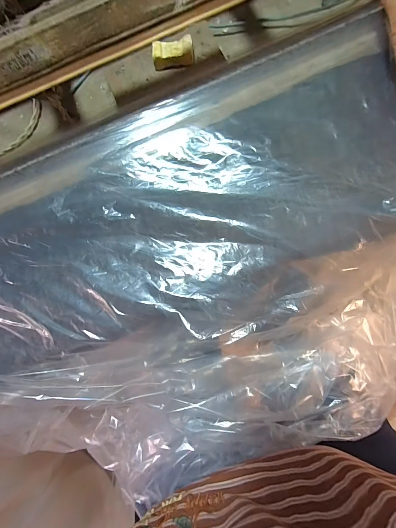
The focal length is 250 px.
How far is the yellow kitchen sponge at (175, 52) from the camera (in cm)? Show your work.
Endpoints: (152, 58), (193, 49)
Actual size ≈ 5.2 cm
Size in pixels = √((193 - 152)² + (58 - 49)²) = 42 px
Depth = focal length · actual size / size in pixels = 250 · 5.2 / 42 = 31.0 cm
